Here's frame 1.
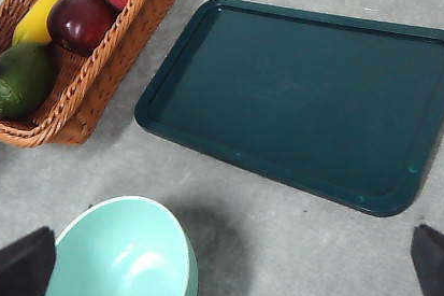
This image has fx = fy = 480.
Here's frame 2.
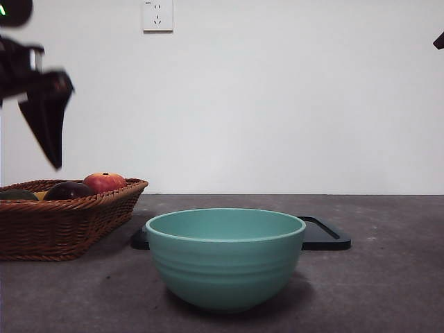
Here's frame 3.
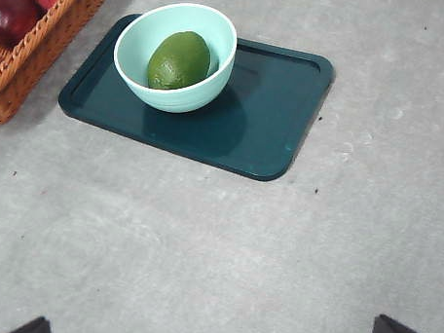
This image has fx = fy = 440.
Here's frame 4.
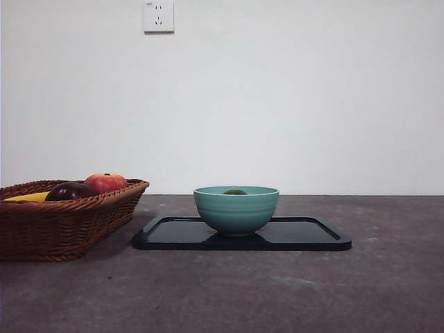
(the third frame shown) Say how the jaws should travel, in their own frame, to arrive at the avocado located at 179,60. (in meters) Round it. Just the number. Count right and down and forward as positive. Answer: [-0.03, -0.07, 0.33]
